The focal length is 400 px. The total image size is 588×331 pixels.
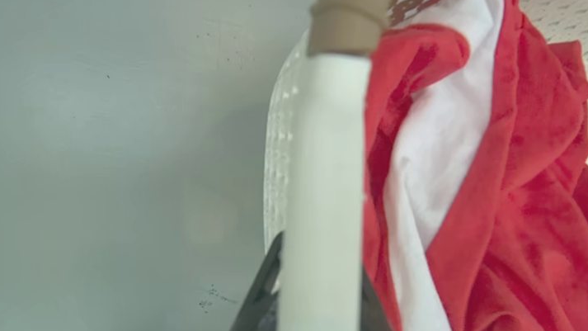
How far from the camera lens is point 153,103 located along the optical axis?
0.380m

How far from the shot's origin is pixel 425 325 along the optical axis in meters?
0.116

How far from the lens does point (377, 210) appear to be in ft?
0.400

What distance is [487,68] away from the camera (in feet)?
0.434

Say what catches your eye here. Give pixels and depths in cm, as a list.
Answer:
- garment (522,243): 13.4 cm

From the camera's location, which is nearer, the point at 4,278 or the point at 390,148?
the point at 390,148

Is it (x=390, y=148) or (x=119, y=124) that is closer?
(x=390, y=148)

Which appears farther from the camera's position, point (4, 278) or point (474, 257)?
point (4, 278)

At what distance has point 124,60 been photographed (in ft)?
1.222

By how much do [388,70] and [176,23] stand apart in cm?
30.4

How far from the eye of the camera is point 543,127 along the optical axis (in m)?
0.142

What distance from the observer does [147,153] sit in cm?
38.2

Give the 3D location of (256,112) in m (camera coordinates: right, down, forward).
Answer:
(-0.035, -0.049, 0.398)

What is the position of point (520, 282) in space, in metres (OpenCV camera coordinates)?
(0.076, 0.039, 0.127)

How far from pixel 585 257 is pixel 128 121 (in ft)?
1.171

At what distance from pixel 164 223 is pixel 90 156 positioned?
8.8 centimetres

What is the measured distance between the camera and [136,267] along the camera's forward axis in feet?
1.263

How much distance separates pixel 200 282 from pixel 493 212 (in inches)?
13.48
